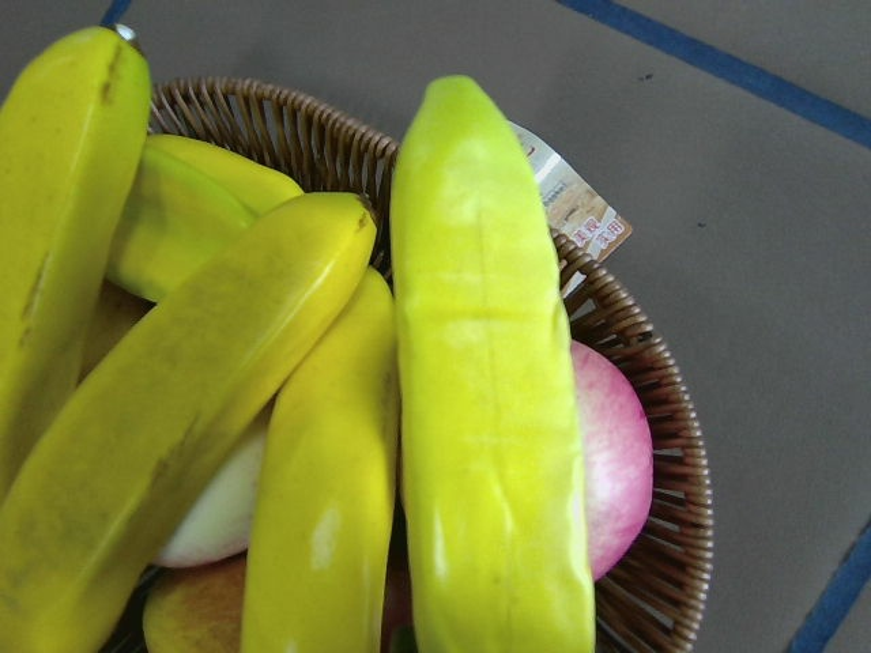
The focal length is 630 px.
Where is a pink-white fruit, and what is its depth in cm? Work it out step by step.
Position in the image: (618, 448)
Edges: (608, 359), (625, 553)
Size in the image = √((625 - 608)² + (553 - 359)²) = 195 px
Real size ≈ 5.6 cm
Distance = focal length × real size / size in the image = 630 × 5.6 / 195 = 18.1 cm
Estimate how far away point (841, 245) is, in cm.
23.4
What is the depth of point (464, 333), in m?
0.122
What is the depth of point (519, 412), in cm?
11.9
